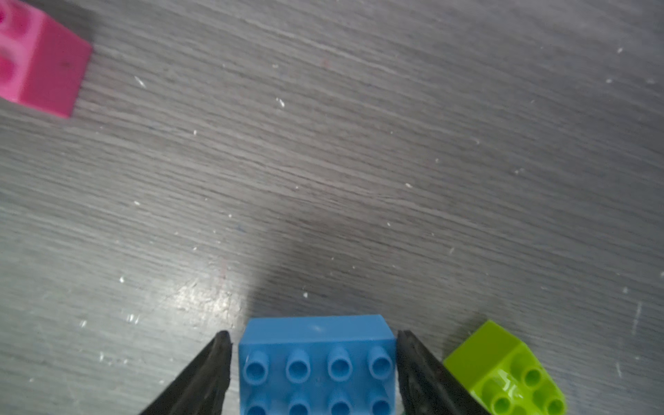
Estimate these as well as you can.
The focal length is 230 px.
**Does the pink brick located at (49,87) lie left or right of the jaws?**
left

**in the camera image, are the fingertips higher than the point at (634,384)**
yep

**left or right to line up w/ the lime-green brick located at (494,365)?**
right

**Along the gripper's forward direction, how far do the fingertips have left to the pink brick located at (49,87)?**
3 cm

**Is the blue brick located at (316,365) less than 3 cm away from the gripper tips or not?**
yep

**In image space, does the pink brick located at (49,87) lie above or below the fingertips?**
above

